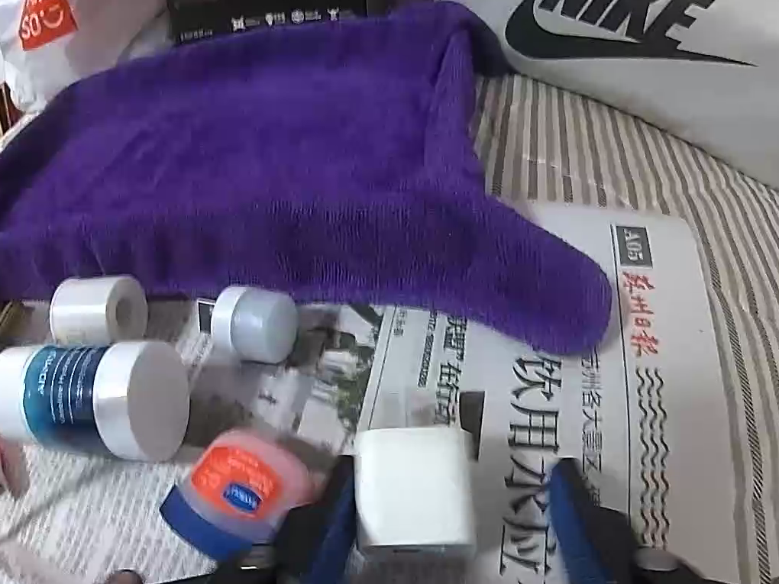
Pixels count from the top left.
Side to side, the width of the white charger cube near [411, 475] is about 3 centimeters.
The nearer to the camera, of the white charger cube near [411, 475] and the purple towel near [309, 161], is the white charger cube.
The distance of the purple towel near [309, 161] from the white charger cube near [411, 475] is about 16 centimeters.
